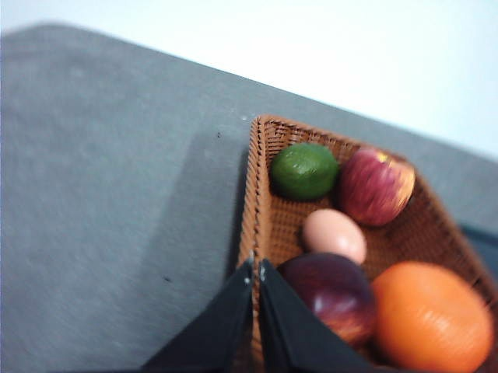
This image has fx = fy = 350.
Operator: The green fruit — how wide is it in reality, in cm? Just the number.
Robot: 6.9
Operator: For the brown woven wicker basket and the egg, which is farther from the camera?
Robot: brown woven wicker basket
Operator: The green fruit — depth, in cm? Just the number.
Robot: 33.8
